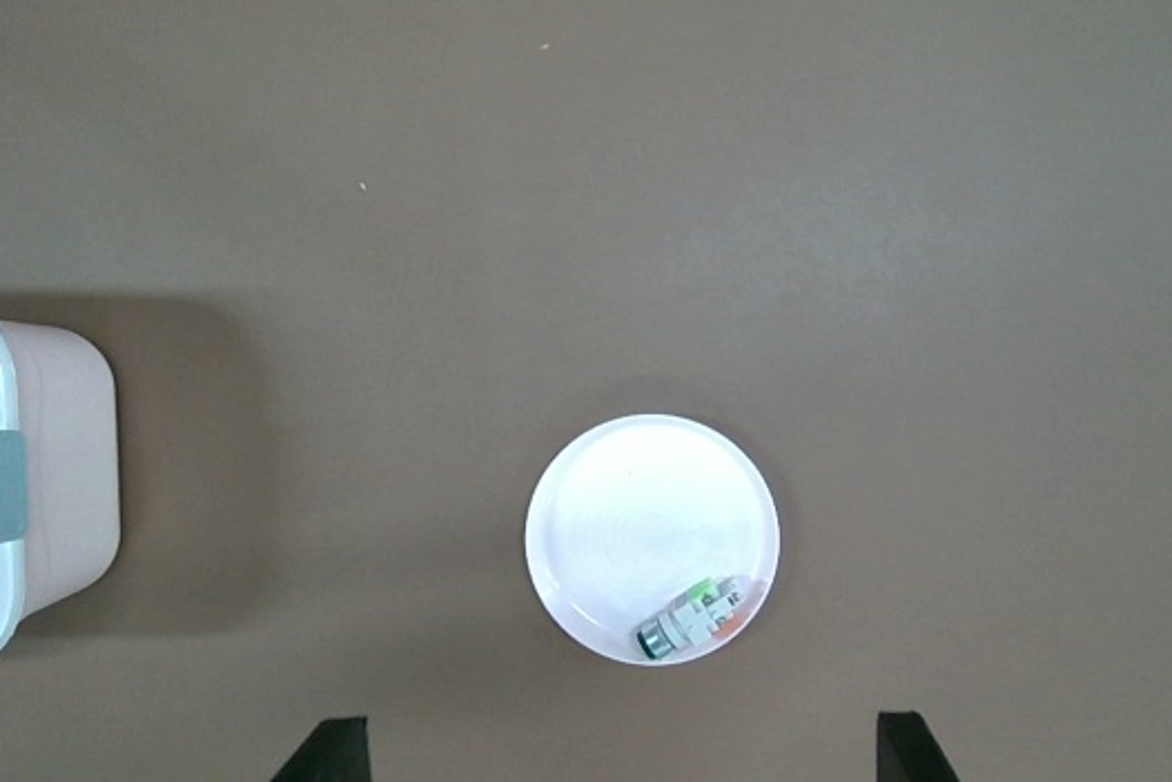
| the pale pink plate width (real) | 7.2 in |
